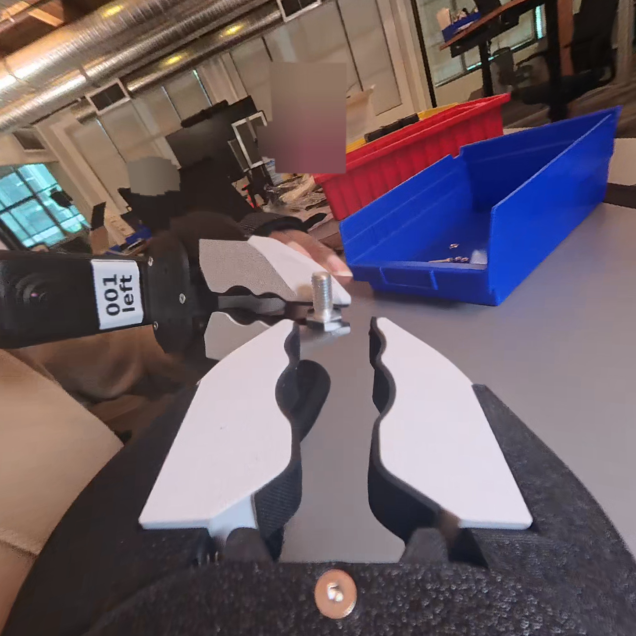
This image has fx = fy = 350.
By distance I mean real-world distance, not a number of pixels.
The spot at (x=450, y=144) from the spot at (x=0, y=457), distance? around 84 centimetres
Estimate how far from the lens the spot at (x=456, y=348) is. around 32 centimetres
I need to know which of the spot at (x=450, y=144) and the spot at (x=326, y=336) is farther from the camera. the spot at (x=450, y=144)
